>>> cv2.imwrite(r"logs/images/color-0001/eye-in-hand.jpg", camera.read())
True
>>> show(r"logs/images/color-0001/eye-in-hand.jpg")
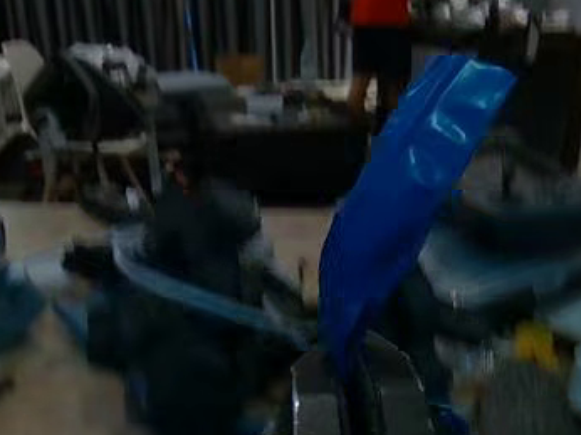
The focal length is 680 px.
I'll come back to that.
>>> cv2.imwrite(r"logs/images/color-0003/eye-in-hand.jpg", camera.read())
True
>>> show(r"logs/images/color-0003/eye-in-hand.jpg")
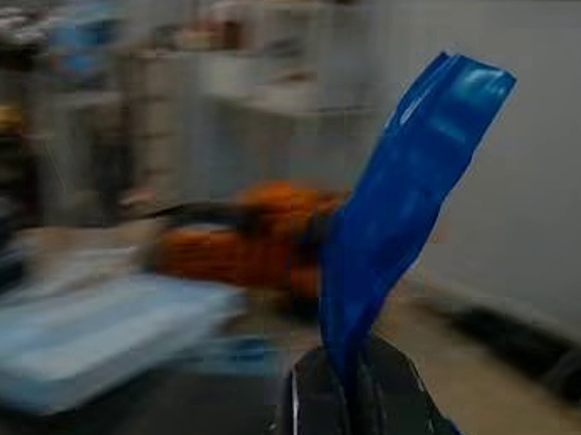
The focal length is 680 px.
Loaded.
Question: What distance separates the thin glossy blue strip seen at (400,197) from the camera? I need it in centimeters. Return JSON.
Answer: {"answer_cm": 8.7}

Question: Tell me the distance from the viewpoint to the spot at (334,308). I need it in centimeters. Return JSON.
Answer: {"answer_cm": 8.9}

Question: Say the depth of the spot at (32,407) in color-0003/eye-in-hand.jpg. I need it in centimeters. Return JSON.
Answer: {"answer_cm": 32.9}

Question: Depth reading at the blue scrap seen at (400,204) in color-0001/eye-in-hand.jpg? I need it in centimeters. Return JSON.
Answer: {"answer_cm": 8.4}

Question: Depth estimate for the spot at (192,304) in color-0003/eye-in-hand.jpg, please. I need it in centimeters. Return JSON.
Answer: {"answer_cm": 47.1}

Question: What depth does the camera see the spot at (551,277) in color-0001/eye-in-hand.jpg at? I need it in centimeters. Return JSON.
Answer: {"answer_cm": 41.3}

